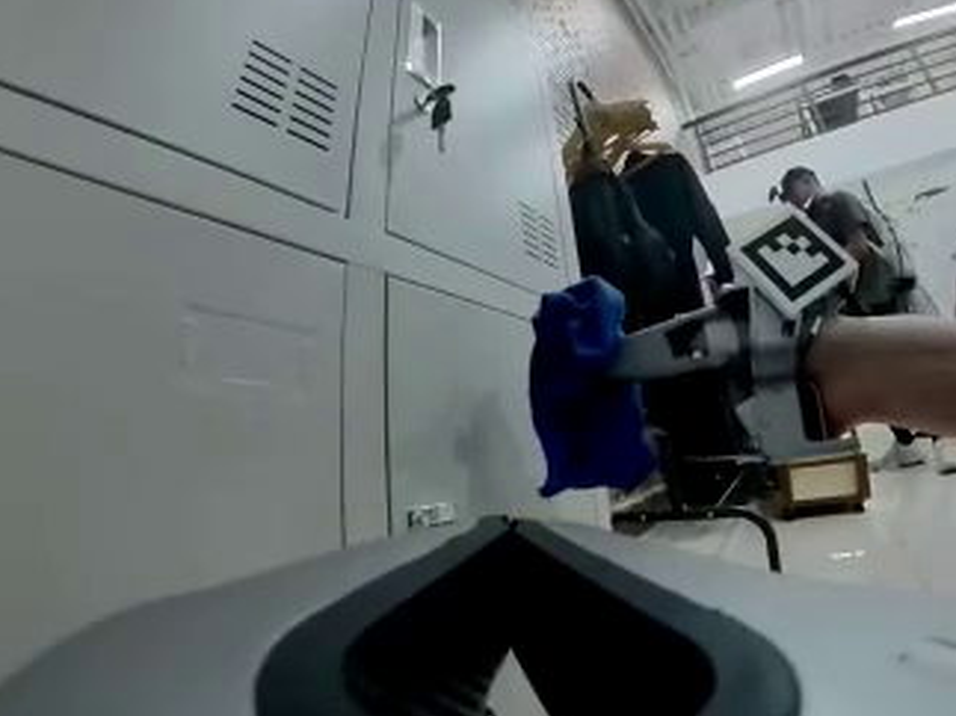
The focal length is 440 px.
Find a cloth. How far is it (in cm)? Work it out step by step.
Position in the image: (578, 386)
Opposite edges: (531, 391), (629, 381)
Size in the image = √((629 - 531)² + (391 - 381)²) = 99 px
Physical size ≈ 6.8 cm
Distance from the camera = focal length × physical size / size in the image = 440 × 6.8 / 99 = 30.2 cm
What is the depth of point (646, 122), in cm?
149.8
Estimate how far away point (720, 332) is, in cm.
27.5
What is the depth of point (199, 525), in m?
0.157
